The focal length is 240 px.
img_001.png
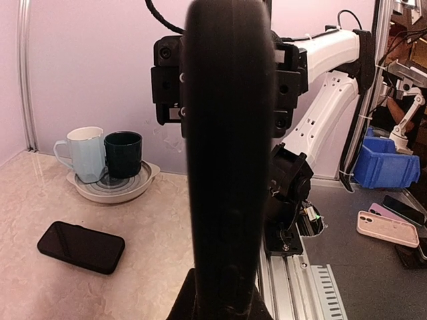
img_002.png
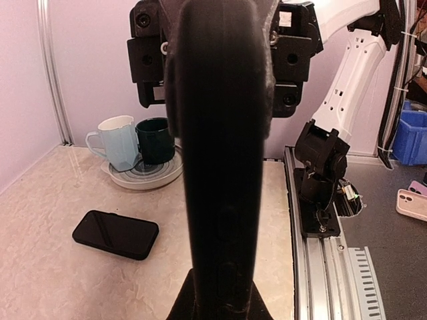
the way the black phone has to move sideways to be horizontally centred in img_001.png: right.
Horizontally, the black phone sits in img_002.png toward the left.
